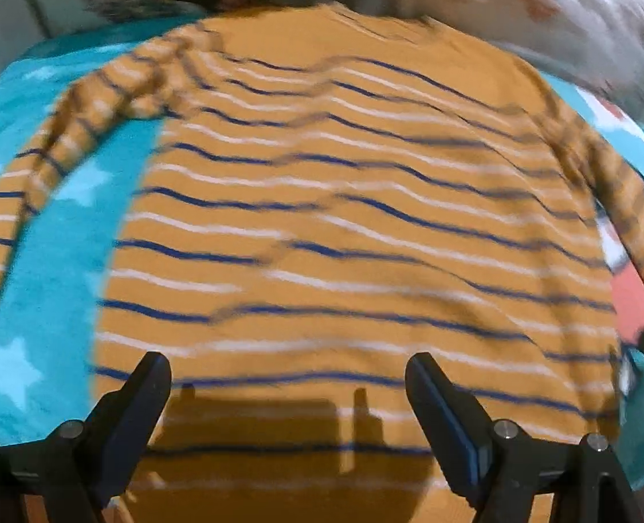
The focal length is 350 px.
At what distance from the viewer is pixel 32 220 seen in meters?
0.179

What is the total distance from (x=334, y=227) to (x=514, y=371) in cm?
12.7

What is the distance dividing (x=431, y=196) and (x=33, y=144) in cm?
29.5

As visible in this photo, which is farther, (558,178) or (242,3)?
(242,3)

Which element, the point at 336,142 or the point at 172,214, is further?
the point at 336,142

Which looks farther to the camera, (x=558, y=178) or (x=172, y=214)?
(x=558, y=178)

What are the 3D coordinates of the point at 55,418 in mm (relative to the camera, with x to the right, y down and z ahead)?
(-134, 81, 129)

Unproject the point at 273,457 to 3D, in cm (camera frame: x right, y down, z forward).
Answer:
(-1.9, 8.6, 13.6)

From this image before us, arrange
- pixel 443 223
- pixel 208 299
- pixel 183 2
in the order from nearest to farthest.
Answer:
pixel 208 299 < pixel 443 223 < pixel 183 2

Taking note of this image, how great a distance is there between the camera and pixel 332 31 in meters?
0.278

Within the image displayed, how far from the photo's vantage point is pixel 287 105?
23.6cm

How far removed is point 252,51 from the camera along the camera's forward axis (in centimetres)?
26.2

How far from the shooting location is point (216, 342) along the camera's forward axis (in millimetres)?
156

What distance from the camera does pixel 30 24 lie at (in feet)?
0.883

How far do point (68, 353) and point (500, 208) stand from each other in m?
0.271

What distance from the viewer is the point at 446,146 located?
0.724ft

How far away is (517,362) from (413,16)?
40.4 cm

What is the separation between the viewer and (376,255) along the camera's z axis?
0.603 ft

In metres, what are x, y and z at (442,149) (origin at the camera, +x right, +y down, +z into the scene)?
(0.082, -0.075, 0.220)

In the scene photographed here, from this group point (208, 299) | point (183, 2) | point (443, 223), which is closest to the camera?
point (208, 299)

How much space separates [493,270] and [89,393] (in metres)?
0.225

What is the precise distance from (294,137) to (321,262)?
92 mm

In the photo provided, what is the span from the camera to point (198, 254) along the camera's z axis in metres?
0.176
